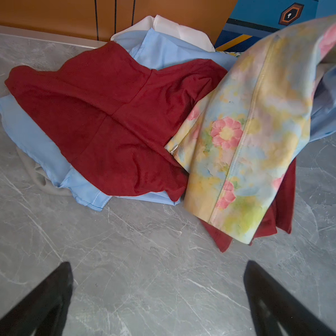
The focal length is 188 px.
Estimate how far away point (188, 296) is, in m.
0.293
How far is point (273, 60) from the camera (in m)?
0.225
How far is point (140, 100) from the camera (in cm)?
29.9
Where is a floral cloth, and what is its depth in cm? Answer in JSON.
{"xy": [246, 131], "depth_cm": 24.9}
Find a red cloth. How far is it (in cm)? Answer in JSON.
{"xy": [114, 116], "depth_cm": 27.0}
